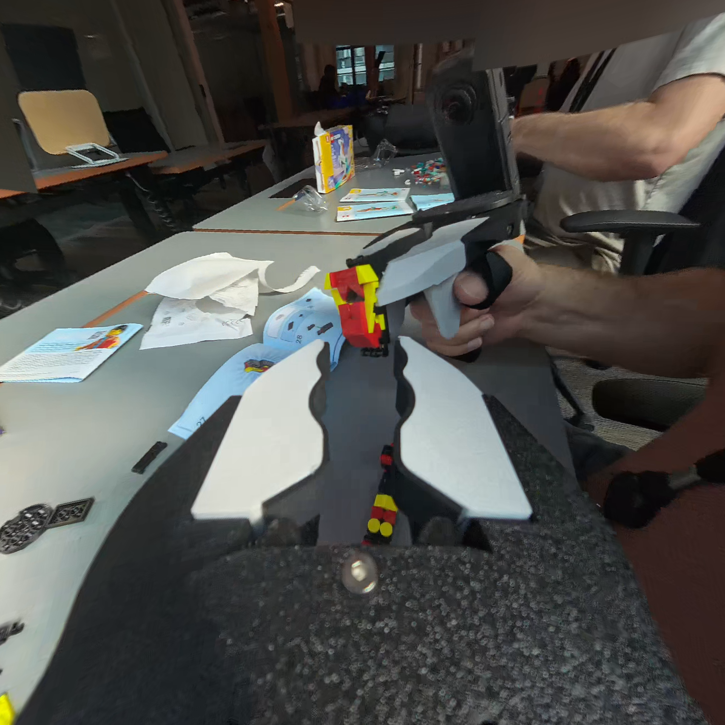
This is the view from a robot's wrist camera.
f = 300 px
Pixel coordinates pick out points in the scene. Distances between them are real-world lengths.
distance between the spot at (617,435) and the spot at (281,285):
119.0 centimetres
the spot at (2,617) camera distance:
17.9 centimetres
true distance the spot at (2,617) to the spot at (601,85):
112.4 centimetres
